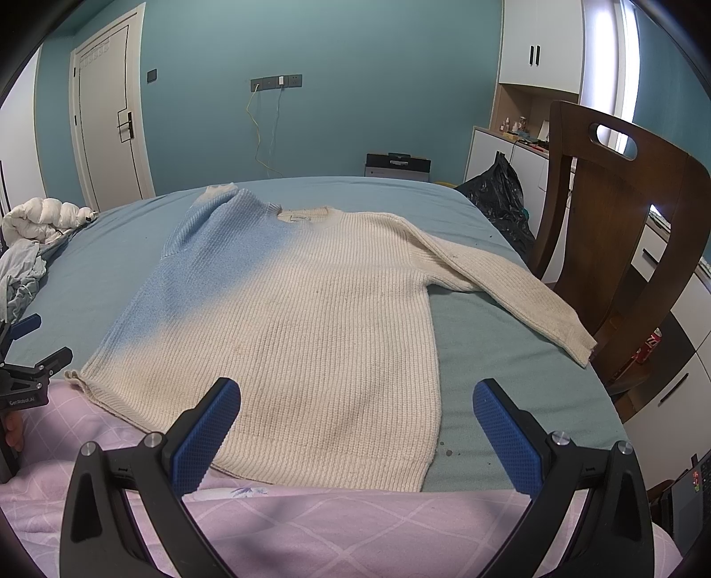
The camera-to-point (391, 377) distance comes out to 26 centimeters.
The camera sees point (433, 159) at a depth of 160 centimeters.
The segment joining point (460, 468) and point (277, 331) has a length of 24 centimeters.
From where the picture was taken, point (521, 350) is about 29 centimeters away.
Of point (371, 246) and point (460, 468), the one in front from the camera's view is point (460, 468).
